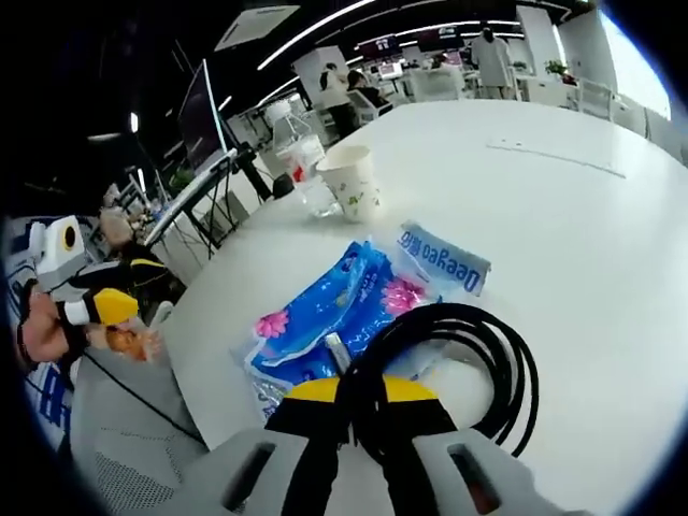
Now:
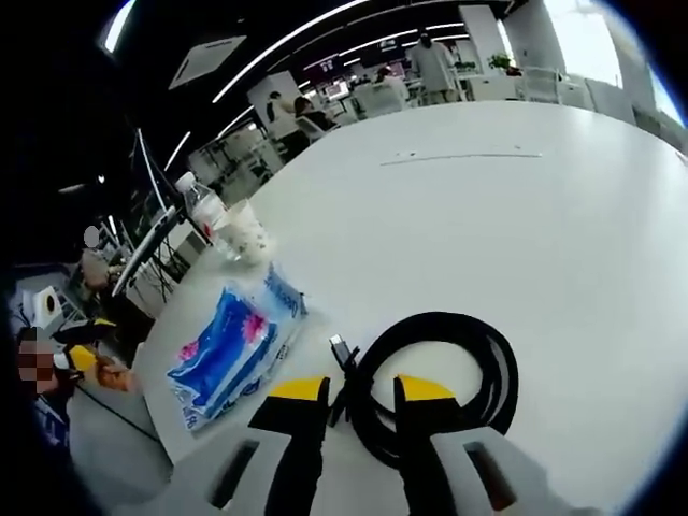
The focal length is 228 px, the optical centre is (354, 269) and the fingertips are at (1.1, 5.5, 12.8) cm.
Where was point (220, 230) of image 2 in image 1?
[330, 173]
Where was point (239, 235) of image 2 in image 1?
[355, 183]
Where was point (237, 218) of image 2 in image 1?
[357, 163]
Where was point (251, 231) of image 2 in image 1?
[371, 182]
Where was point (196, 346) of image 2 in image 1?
[285, 313]
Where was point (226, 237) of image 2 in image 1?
[335, 182]
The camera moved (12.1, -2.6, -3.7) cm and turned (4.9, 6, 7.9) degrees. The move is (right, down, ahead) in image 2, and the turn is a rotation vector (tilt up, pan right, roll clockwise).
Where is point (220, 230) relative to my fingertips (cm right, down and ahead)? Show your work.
Match in image 1: (330, 173)
Lens distortion: too large to triangulate
Depth ≈ 26.5 cm
Right of the camera ≈ -18.0 cm
Down from the camera ≈ -5.2 cm
From the fingertips = (right, down, depth) - fingertips = (-18.0, -5.2, 26.5) - (1.1, 5.5, 12.8) = (-19.1, -10.7, 13.7) cm
Is that point where the fingertips would close? no
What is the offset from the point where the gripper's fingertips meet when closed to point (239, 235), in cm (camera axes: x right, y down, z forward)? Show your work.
Match in image 1: (355, 183)
Lens distortion: too large to triangulate
Depth ≈ 27.6 cm
Right of the camera ≈ -15.6 cm
Down from the camera ≈ -4.5 cm
From the fingertips = (right, down, depth) - fingertips = (-15.6, -4.5, 27.6) - (1.1, 5.5, 12.8) = (-16.7, -10.0, 14.8) cm
Is that point where the fingertips would close? no
